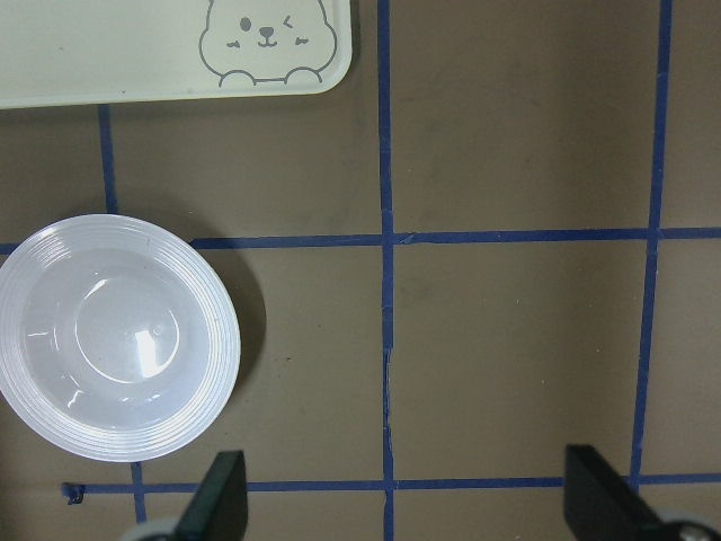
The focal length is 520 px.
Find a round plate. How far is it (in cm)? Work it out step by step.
Location: (121, 337)
Endpoints: (119, 216), (119, 461)
Size in pixels = 461 − 216 = 245 px
True size ≈ 22.2 cm
Distance from the camera = focal length × true size / size in pixels = 520 × 22.2 / 245 = 47.1 cm
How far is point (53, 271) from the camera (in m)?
0.453
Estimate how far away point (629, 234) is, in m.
0.469
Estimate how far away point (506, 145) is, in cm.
45.7
